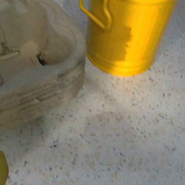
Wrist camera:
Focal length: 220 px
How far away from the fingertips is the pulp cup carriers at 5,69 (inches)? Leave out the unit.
5.6
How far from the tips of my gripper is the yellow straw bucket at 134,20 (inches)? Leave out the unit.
5.4
